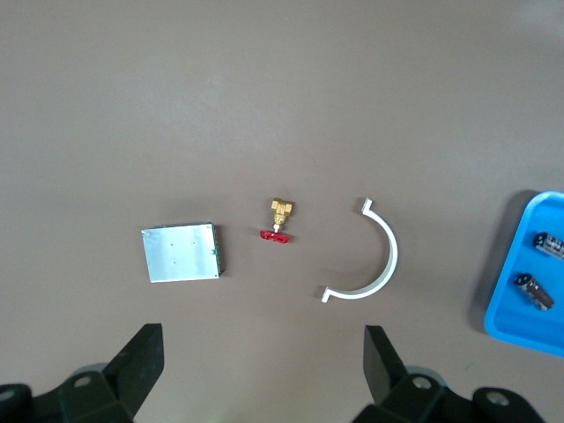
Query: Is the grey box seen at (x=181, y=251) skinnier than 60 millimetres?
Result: no
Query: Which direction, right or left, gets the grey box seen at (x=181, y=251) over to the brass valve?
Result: right
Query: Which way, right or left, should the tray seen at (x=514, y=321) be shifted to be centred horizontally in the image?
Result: left
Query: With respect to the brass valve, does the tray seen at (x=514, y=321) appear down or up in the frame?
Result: down
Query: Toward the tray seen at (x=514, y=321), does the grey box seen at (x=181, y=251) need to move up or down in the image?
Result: down
